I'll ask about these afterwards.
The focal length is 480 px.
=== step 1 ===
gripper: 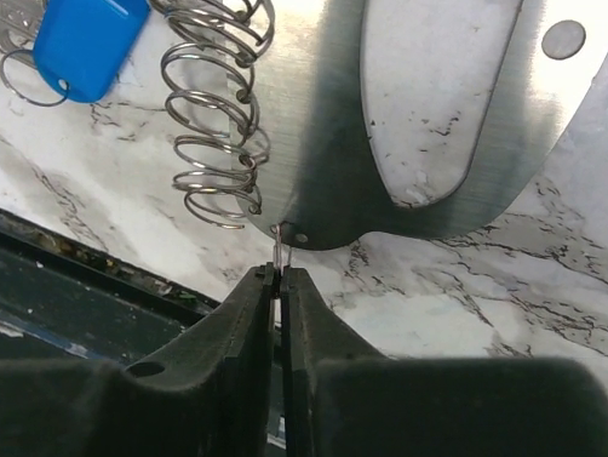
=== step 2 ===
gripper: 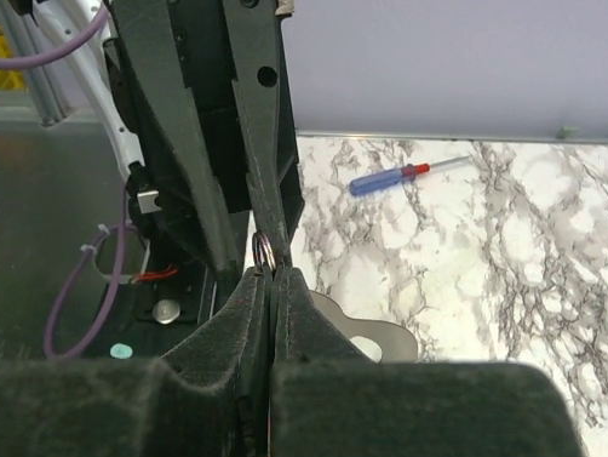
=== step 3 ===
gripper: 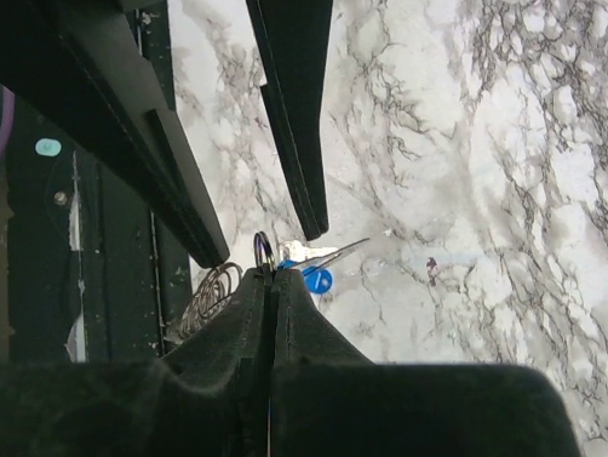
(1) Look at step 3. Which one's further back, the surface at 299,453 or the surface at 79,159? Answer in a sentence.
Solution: Between the surface at 299,453 and the surface at 79,159, the more distant from the lens is the surface at 79,159.
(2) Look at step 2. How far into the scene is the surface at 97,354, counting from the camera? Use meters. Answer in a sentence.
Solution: Seen from the camera, the surface at 97,354 lies at a depth of 0.492 meters.
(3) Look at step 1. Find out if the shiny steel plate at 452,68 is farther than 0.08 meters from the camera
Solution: Yes.
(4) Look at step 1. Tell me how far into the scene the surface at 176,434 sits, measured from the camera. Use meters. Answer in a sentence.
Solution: By my estimate, the surface at 176,434 is 0.045 meters from the camera.
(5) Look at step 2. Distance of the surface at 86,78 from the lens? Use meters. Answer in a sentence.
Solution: The camera sees the surface at 86,78 at a depth of 0.450 meters.
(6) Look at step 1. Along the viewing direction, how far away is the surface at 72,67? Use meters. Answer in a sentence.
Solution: The camera is separated from the surface at 72,67 by 0.130 meters.
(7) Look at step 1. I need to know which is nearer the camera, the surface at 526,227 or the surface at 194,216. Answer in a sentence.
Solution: Comparing how far the surface at 526,227 and the surface at 194,216 are from the camera, the nearer is the surface at 526,227.
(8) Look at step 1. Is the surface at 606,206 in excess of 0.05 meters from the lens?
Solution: Yes.
